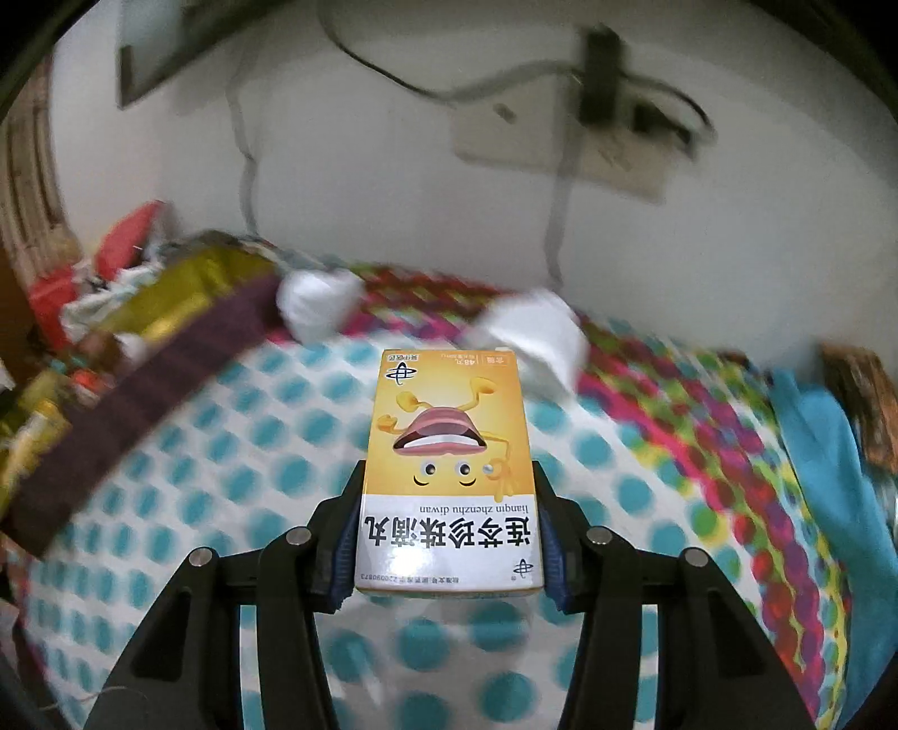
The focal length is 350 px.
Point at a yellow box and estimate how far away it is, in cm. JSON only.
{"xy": [447, 520], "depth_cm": 8.8}
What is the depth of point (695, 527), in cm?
14.2
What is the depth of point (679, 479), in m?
0.164
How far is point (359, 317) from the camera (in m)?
0.274
